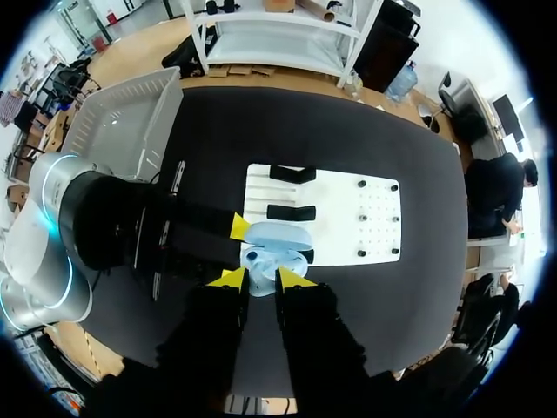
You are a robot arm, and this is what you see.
From where this photo was taken, how far away is the case @ x=279, y=236, in cm? Leave out the unit.

12.7

From where this photo was taken, how far away is the point at x=203, y=176, in cm? Leave out the unit.

29.6

From where this photo was taken, how far away is the point at x=264, y=60, in cm? Leave out the unit.

109.3

From where this photo was taken, how far away is the point at x=177, y=123, in cm? Leave out the unit.

31.5

From where this photo was taken, how far away is the point at x=373, y=75, in cm? Leave out the unit.

108.9

From where this photo was taken, how far away is the point at x=234, y=87, in cm? Leave out the unit.

33.6

What's the camera's distance to the point at x=284, y=105, in cm? Leave out the unit.

32.8

How much distance separates the camera from the point at x=231, y=260, in cm? Leave out the unit.

27.3

